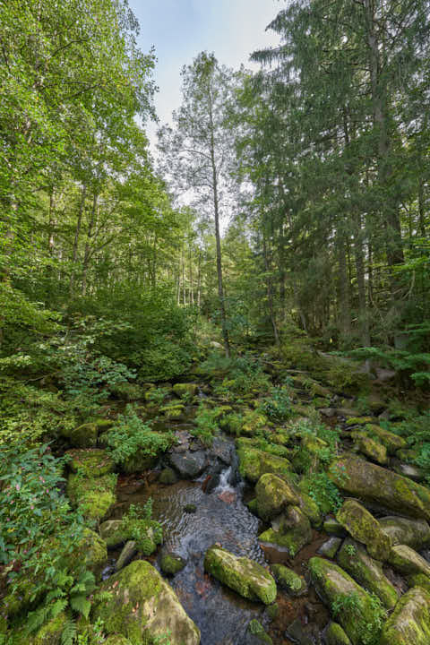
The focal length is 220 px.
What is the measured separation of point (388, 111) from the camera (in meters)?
6.21

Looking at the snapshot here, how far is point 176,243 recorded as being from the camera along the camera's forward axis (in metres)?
14.4

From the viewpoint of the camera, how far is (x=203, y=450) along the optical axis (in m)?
5.45

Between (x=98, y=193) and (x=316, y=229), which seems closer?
(x=316, y=229)

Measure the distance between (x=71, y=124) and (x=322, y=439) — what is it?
10741 millimetres

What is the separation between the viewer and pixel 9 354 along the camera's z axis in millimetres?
5516

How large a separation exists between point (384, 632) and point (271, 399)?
4.68 m

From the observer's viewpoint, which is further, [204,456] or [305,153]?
[305,153]

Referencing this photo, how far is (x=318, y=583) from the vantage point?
279 centimetres

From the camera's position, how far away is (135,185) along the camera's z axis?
9.63 metres

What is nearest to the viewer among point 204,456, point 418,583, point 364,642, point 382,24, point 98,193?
point 364,642

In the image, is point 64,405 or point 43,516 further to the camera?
point 64,405

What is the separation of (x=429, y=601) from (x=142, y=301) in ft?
33.2

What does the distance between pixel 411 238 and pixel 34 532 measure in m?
8.22

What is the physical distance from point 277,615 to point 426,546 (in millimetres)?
2524

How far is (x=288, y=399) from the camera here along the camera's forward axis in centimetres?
663

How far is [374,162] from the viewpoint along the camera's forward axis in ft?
23.7

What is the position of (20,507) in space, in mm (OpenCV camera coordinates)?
(-2120, 2013, 2404)

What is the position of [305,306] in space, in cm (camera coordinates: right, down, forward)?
(374, -65, 918)

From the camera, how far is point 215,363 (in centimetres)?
980

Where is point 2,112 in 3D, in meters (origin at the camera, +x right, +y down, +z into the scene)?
(-3.50, -3.45, 3.63)

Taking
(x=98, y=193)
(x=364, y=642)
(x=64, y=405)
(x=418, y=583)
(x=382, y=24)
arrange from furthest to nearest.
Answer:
(x=98, y=193), (x=382, y=24), (x=64, y=405), (x=418, y=583), (x=364, y=642)

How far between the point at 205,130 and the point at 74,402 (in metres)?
12.2
